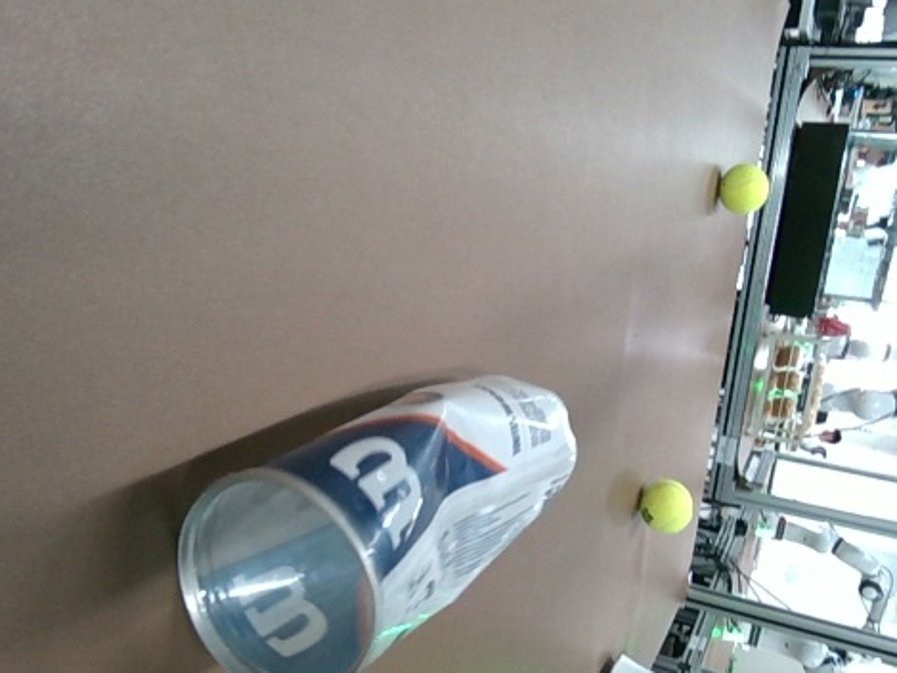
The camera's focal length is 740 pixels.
Prompt: the depth at the can seen at (322,551)?
Response: 24.2 cm.

Prompt: Give your best guess for how wide the can seen at (322,551) is.
Response: 7.7 cm.

